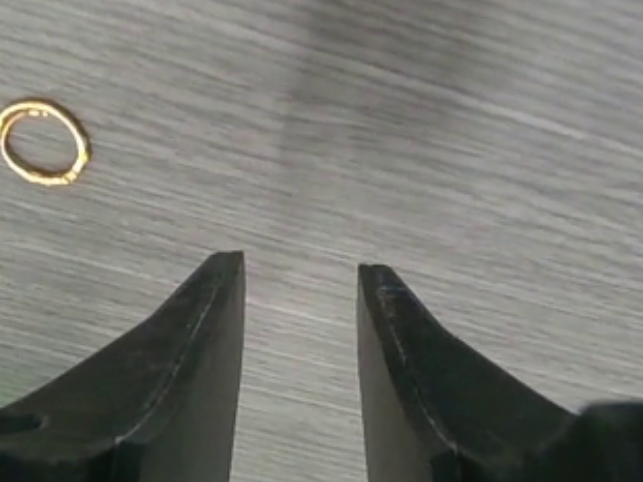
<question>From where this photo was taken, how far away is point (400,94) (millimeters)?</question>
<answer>approx. 166 millimeters</answer>
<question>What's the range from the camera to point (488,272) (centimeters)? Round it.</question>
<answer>approx. 19 centimeters</answer>
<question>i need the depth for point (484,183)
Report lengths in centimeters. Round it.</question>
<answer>approx. 18 centimeters</answer>
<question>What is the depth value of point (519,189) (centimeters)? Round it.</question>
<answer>approx. 18 centimeters</answer>
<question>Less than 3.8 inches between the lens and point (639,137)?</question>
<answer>no</answer>
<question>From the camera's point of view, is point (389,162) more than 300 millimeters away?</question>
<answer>no</answer>
